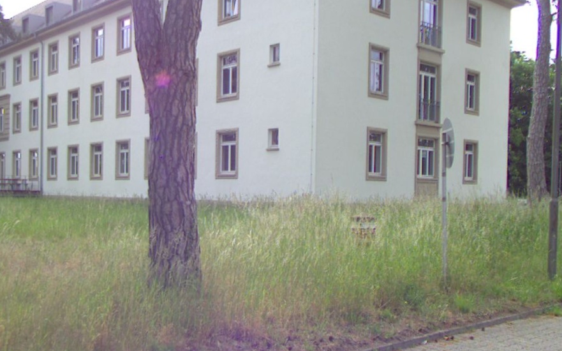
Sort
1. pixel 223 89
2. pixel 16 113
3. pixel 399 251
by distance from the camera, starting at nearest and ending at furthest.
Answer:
pixel 399 251
pixel 223 89
pixel 16 113

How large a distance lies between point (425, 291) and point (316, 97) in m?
19.3

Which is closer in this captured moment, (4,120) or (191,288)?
(191,288)

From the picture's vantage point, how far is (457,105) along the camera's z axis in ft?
111

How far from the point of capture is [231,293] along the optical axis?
5.68 metres

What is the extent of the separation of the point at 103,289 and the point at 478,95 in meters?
32.8

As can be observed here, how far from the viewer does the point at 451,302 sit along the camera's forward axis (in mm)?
7192

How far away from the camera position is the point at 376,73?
1147 inches

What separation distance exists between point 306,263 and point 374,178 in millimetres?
22090

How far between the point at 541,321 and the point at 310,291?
273cm

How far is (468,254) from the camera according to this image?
850cm

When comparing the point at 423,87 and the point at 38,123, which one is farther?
the point at 38,123

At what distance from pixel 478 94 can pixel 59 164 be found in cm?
2571

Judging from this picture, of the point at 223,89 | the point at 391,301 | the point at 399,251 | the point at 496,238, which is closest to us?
the point at 391,301

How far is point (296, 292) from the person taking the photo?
633cm

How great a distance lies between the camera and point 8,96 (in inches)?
1830

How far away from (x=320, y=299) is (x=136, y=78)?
3030 centimetres

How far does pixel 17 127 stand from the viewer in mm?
45591

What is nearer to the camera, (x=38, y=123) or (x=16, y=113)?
(x=38, y=123)

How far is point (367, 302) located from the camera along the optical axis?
668 cm

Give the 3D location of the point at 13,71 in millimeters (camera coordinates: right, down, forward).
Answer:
(-20351, -7697, 46076)

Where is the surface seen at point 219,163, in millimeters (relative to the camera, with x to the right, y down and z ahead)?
(-2986, -527, 29982)

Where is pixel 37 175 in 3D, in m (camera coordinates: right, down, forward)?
(-17.17, -0.09, 42.80)
